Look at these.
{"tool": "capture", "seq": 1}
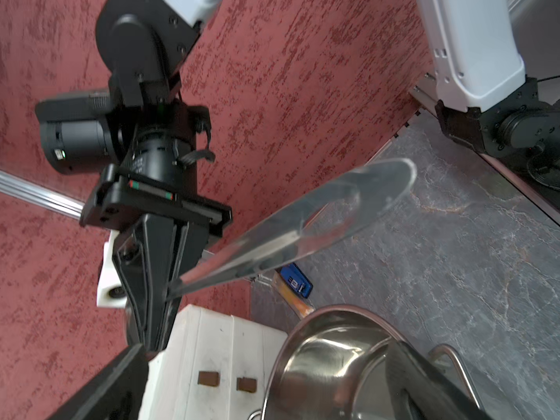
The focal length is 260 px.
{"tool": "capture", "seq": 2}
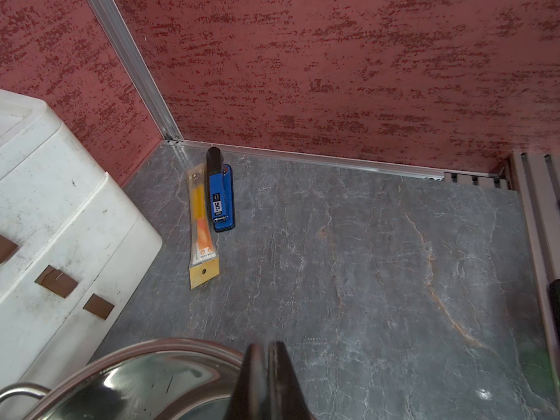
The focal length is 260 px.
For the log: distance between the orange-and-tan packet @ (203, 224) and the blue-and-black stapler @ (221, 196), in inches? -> The blue-and-black stapler @ (221, 196) lies at a distance from the orange-and-tan packet @ (203, 224) of about 2.2 inches.
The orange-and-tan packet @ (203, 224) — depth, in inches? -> Measured from the camera, the orange-and-tan packet @ (203, 224) is 17.5 inches away.
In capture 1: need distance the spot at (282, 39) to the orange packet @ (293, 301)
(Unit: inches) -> The real-world distance between the spot at (282, 39) and the orange packet @ (293, 301) is approximately 21.9 inches.
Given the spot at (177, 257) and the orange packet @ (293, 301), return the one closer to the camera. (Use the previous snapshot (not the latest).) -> Weighing the spot at (177, 257) against the orange packet @ (293, 301) for camera distance, the nearer is the spot at (177, 257).
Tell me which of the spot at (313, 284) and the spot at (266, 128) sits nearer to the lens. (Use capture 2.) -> Comparing how far the spot at (313, 284) and the spot at (266, 128) are from the camera, the nearer is the spot at (313, 284).
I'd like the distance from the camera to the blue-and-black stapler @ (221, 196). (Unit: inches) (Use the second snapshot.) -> The range from the camera to the blue-and-black stapler @ (221, 196) is 17.5 inches.
